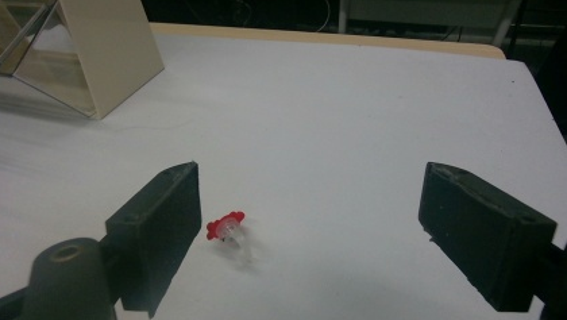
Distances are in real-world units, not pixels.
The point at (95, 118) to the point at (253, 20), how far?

~177.4 centimetres

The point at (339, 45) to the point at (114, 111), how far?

~30.9 centimetres

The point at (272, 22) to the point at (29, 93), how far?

~172.7 centimetres

